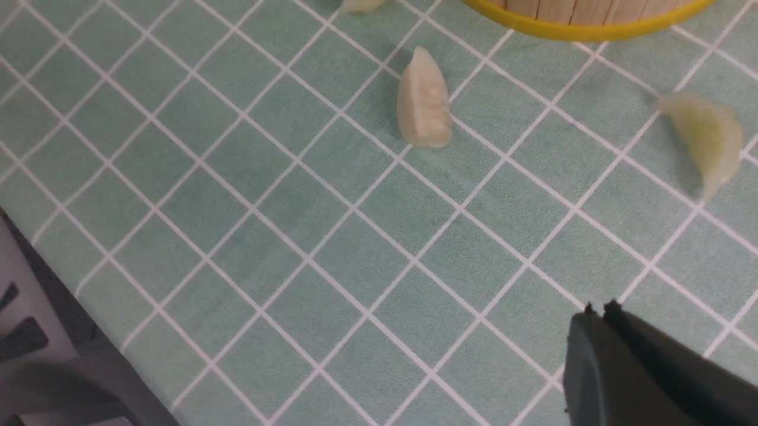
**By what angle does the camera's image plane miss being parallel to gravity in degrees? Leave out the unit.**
74

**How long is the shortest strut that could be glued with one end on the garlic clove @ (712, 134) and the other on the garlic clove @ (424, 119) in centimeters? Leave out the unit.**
11.1

